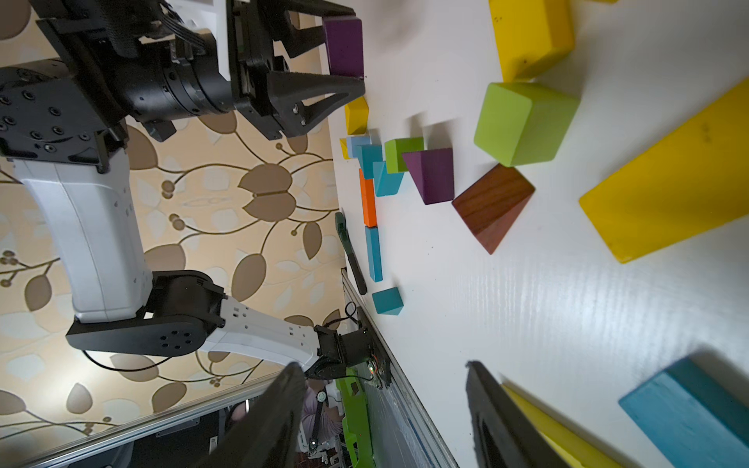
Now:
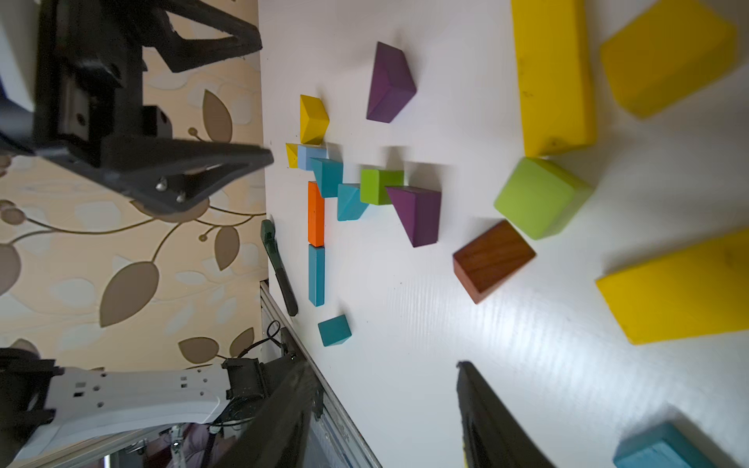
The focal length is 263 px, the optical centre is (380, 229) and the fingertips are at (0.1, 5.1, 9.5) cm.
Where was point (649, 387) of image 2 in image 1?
[661, 317]
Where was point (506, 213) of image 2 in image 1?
[484, 147]
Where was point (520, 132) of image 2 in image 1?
[498, 61]
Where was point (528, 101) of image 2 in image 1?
[499, 25]
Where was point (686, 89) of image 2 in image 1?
out of view
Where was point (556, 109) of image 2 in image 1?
[523, 23]
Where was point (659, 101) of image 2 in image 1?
out of view
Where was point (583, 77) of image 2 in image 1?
out of view
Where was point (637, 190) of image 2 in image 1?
[622, 85]
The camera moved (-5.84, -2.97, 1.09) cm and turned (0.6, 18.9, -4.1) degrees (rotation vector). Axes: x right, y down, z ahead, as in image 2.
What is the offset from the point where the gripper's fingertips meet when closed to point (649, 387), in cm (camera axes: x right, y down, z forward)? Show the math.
Match in image 1: (661, 317)
Lens distortion: small
With the camera's turn undone = (661, 317) rotated by (-0.6, -18.9, 4.1) degrees = (515, 313)
Shift in x = 515 - 649 = -134 px
Pixels from centre = 515 - 380 = 135 px
Depth = (focal length * move right - pixels from centre * move ahead) / shift = (263 * (-5.84) - 135 * 1.09) / (-134) = (-1535.92 - 147.15) / (-134) = -1683.07 / (-134) = 12.6 cm
Right of the camera ~ 12.9 cm
Down from the camera ~ 7.1 cm
Offset = (right, down, depth) - fingertips = (12.9, 7.1, 12.6) - (0.1, 5.1, 9.5) = (12.8, 2.0, 3.1) cm
Between the fingers? no
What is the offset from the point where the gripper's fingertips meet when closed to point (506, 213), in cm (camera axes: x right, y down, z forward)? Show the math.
Match in image 1: (484, 147)
Lens distortion: small
With the camera's turn undone = (484, 147) rotated by (-0.6, -18.9, 4.1) degrees = (397, 160)
Shift in x = 397 - 506 = -109 px
Pixels from centre = 397 - 380 = 17 px
Depth = (focal length * move right - pixels from centre * move ahead) / shift = (263 * (-5.84) - 17 * 1.09) / (-109) = (-1535.92 - 18.53) / (-109) = -1554.45 / (-109) = 14.3 cm
Right of the camera = (x - centre x) * depth / focal length = (506 - 380) * 14.3 / 263 = 6.9 cm
Down from the camera = (y - centre y) * depth / focal length = (213 - 229) * 14.3 / 263 = -0.9 cm
Offset = (right, down, depth) - fingertips = (6.9, -0.9, 14.3) - (0.1, 5.1, 9.5) = (6.8, -6.0, 4.8) cm
Between the fingers? no
